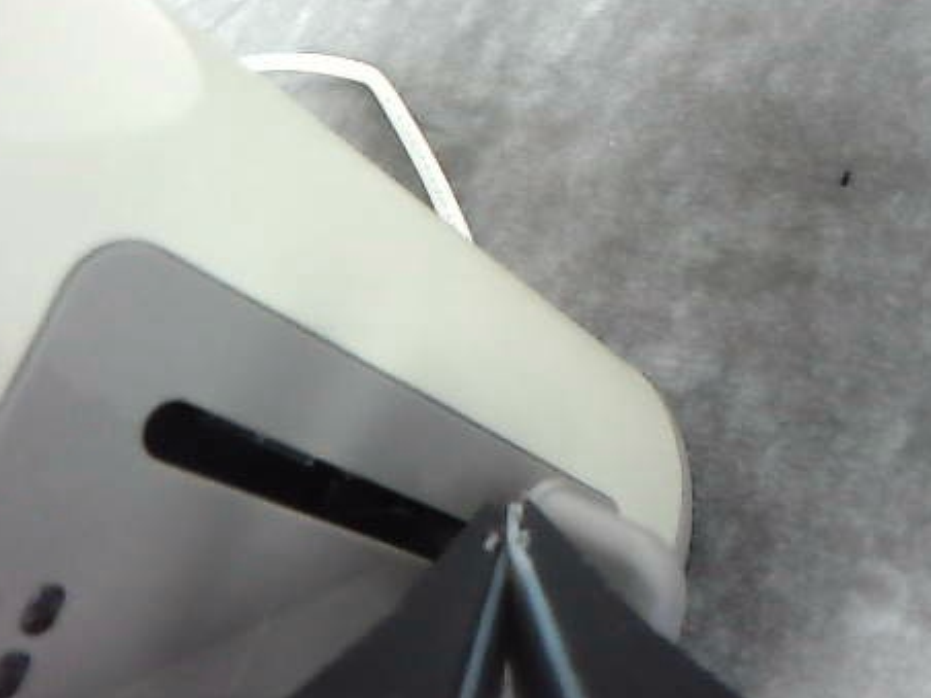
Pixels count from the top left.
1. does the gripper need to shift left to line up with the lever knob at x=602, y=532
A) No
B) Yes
A
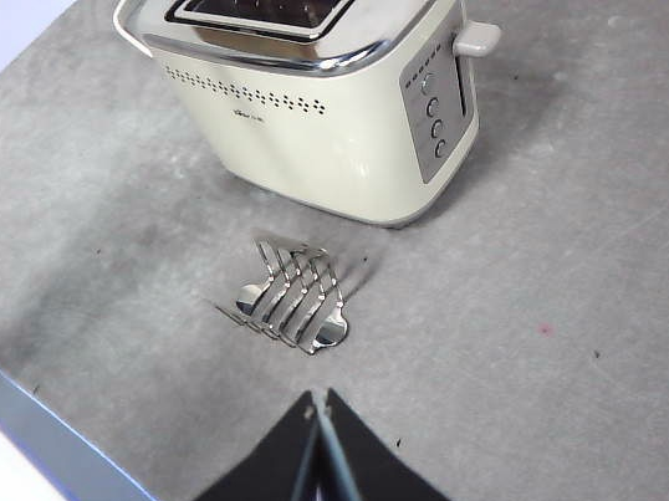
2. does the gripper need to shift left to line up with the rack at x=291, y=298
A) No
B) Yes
B
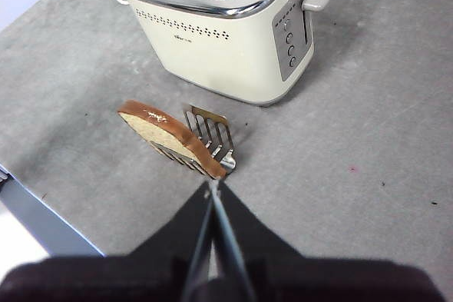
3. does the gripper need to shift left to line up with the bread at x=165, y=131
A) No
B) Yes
B
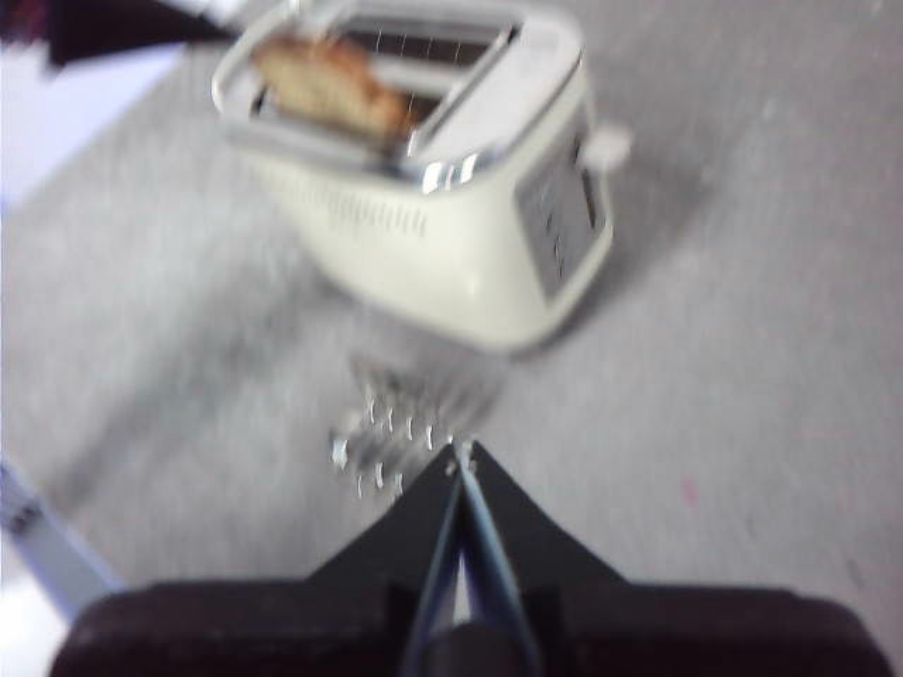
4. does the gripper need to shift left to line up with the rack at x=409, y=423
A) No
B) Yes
B
